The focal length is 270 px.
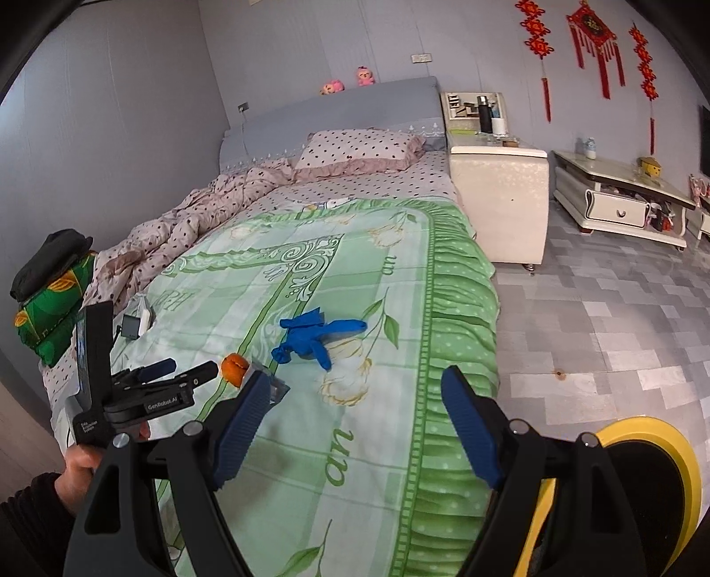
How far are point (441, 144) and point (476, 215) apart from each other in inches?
32.13

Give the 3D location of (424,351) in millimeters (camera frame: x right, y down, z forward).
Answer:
(90, 62, 338)

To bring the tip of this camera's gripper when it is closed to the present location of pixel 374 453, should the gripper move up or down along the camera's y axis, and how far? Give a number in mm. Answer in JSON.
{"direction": "down", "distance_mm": 116}

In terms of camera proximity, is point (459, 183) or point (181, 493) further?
point (459, 183)

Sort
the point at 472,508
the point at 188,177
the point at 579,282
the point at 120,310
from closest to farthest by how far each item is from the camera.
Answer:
the point at 472,508, the point at 120,310, the point at 579,282, the point at 188,177

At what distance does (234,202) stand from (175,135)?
1176 millimetres

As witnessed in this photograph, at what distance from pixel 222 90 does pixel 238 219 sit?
203.0cm

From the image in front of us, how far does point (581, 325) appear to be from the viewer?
0.846 meters

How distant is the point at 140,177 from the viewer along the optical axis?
1403mm

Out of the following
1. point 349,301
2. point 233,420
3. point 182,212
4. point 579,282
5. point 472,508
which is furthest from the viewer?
point 182,212

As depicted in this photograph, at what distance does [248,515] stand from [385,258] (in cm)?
48.2

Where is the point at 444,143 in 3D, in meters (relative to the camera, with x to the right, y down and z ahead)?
(0.603, -1.069, 1.542)

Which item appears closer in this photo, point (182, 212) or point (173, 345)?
point (173, 345)

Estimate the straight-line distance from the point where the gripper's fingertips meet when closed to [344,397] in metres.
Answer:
0.200

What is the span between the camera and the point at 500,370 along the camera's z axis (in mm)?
825

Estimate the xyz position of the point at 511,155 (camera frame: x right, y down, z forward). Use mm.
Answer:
(673, -632, 901)

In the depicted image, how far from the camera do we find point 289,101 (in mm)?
1932

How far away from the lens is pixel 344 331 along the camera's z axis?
0.401 metres

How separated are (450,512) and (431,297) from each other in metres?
0.305

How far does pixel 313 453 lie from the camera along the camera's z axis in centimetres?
25.9

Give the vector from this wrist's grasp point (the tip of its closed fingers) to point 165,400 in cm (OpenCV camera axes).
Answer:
(-15.5, 4.3, 4.3)

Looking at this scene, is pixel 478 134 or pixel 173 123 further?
pixel 173 123

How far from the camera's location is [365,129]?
1625 millimetres

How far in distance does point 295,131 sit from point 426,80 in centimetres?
109.8

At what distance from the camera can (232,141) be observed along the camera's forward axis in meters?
2.065

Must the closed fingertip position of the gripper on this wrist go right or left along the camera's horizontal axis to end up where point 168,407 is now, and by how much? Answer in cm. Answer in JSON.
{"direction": "left", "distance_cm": 15.3}

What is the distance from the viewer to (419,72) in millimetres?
1515
